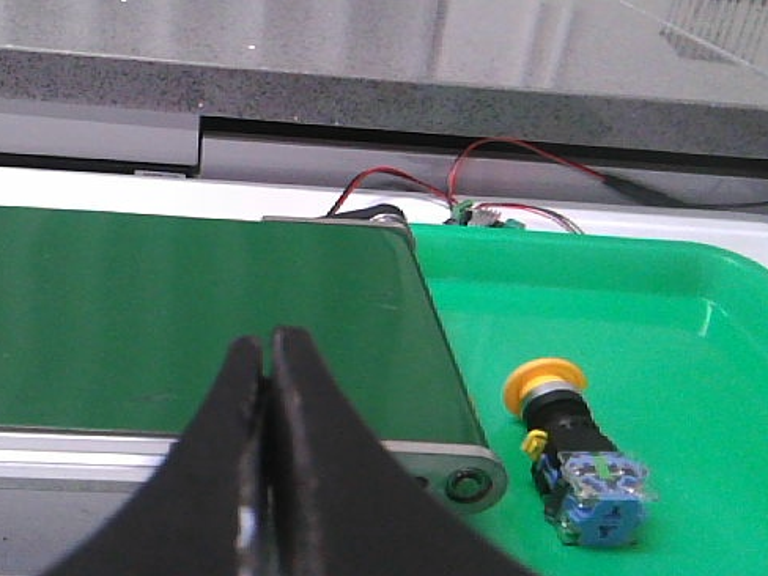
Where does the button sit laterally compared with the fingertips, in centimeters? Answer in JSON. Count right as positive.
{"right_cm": 12.2}
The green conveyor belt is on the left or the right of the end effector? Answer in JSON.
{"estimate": "left"}
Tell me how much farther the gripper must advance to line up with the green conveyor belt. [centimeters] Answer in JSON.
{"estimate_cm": 17.4}
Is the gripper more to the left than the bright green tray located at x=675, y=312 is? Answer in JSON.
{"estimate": true}
